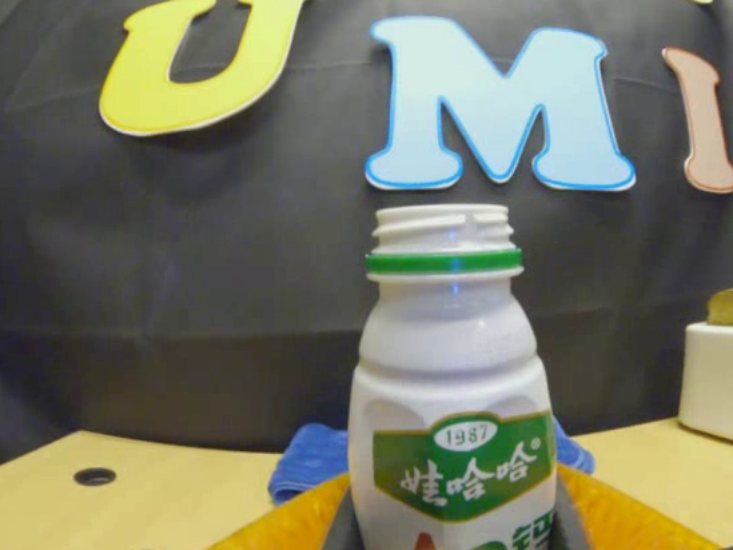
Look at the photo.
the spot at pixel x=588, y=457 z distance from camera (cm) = 40.3
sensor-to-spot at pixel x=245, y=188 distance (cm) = 52.8
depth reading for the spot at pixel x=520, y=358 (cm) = 9.0
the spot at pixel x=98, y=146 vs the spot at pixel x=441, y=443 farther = spot at pixel x=98, y=146
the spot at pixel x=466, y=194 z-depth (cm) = 51.4
